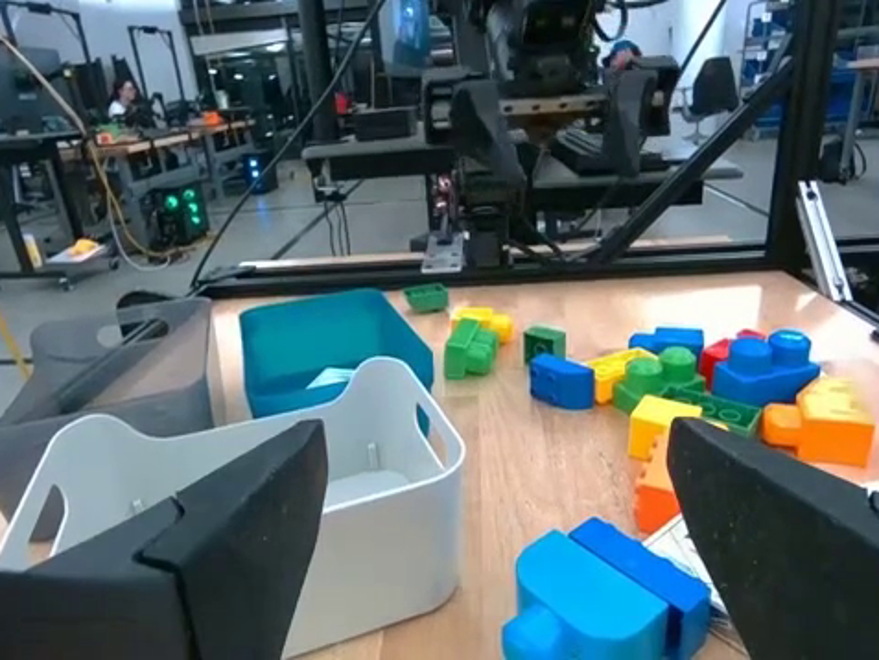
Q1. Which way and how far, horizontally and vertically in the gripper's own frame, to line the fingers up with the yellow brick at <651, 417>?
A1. right by 13 centimetres, down by 13 centimetres

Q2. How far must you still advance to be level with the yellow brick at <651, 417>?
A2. ~24 centimetres

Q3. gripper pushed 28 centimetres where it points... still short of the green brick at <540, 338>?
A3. yes

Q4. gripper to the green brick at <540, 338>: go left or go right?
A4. right

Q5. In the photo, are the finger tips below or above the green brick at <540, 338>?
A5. below

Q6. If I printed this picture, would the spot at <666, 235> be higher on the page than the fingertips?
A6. yes

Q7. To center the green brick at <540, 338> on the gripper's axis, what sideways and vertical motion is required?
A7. right by 8 centimetres, down by 12 centimetres

